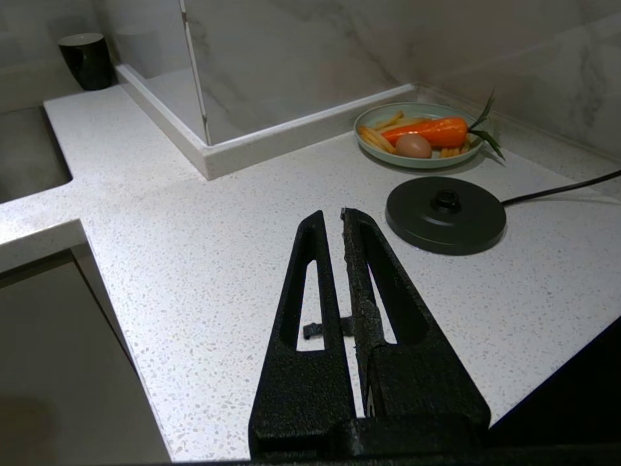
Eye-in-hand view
**Is the counter at 202,258 or pixel 477,300 the nearer one?
a. the counter at 202,258
b. pixel 477,300**
b. pixel 477,300

**Is pixel 334,39 or pixel 501,371 the nearer one?
a. pixel 501,371
b. pixel 334,39**
a. pixel 501,371

**Is pixel 83,155 or pixel 482,376 the nearer one?
a. pixel 482,376
b. pixel 83,155**
a. pixel 482,376

**What's the distance to pixel 230,21 from the camera position?
a. 93.4 cm
b. 29.0 cm
c. 52.0 cm
d. 16.1 cm**
c. 52.0 cm

